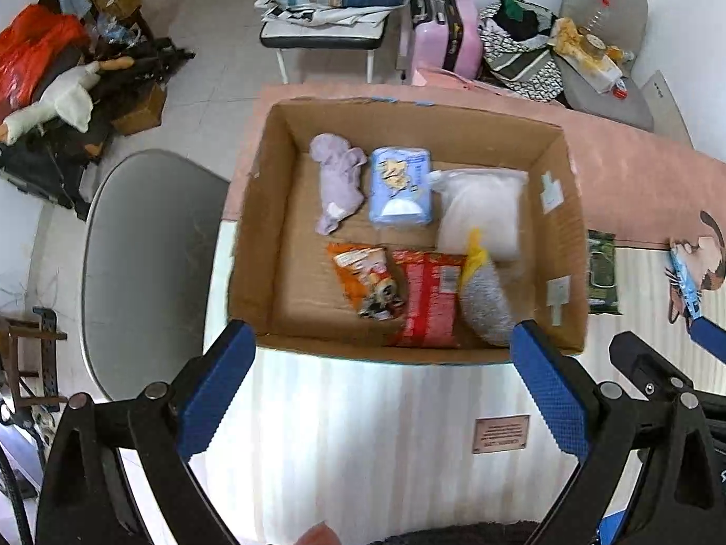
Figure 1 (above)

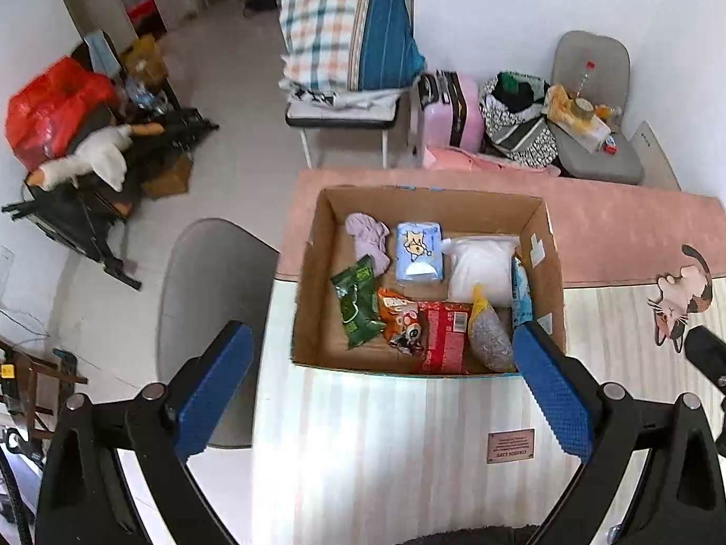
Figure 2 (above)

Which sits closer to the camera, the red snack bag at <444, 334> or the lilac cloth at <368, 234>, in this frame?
the red snack bag
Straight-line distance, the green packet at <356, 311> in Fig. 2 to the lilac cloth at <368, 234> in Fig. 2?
approximately 0.123 m
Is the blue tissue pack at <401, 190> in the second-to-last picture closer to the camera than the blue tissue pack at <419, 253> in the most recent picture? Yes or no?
yes
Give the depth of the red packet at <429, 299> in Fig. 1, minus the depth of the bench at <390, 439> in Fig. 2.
-0.058 m
